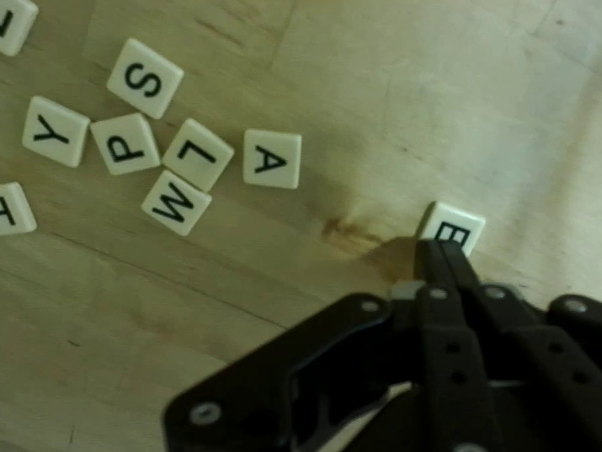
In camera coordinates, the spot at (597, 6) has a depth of 13.7 centimeters.
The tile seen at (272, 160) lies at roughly 16.6 centimeters from the camera.
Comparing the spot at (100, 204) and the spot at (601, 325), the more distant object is the spot at (100, 204).
